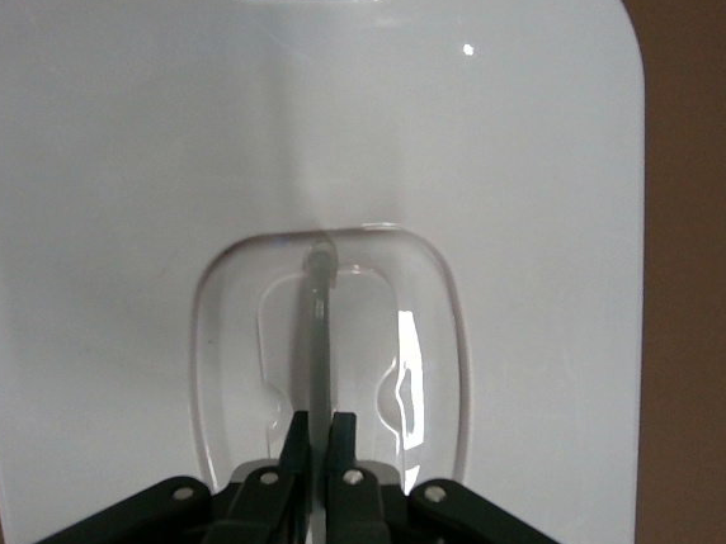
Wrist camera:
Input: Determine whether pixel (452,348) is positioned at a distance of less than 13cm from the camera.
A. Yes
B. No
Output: B
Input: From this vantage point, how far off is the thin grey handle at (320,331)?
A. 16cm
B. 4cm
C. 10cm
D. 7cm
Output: A
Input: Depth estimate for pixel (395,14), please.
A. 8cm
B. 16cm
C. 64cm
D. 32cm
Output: B
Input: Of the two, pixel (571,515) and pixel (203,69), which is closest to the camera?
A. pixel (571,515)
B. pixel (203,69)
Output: B
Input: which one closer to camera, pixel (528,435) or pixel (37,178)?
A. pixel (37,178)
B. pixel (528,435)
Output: A
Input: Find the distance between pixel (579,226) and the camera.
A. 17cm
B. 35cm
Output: A
